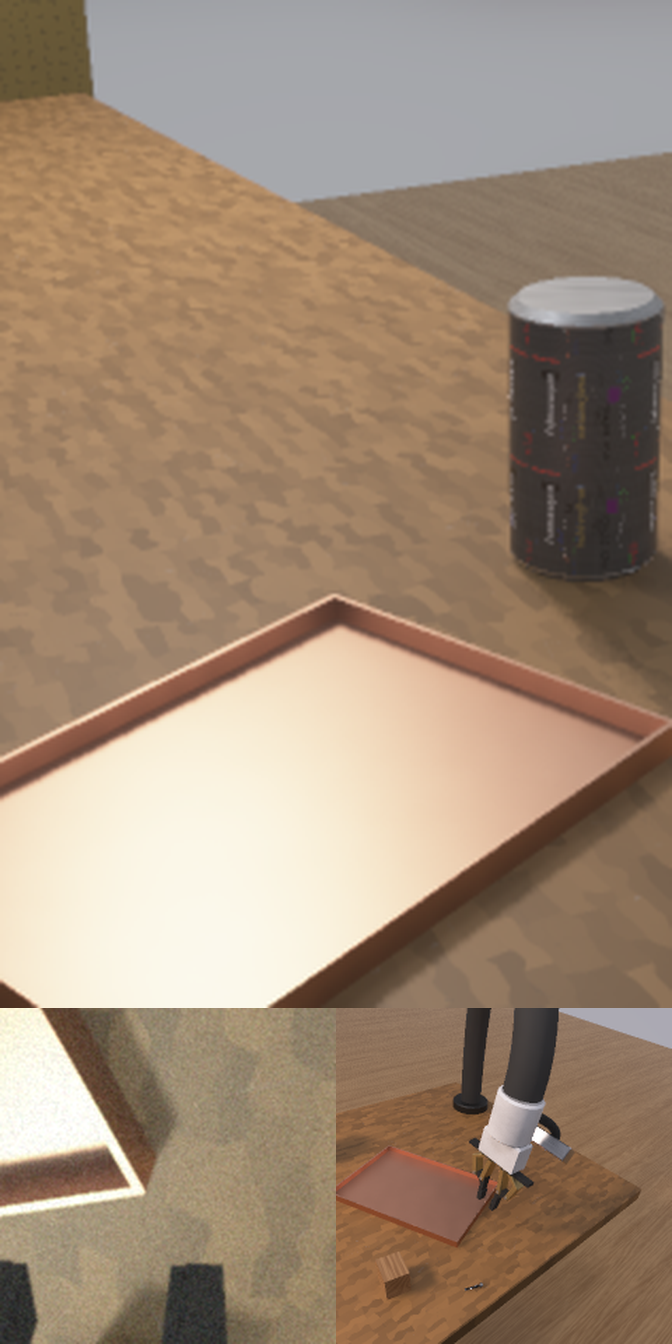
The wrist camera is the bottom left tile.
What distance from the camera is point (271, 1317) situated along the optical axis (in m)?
0.24

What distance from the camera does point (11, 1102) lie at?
194 mm

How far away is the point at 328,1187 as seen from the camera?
19.5 cm

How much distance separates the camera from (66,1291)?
0.816 ft

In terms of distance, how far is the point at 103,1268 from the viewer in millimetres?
237

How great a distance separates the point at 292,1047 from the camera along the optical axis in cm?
16.8

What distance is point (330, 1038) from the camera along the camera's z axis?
165mm
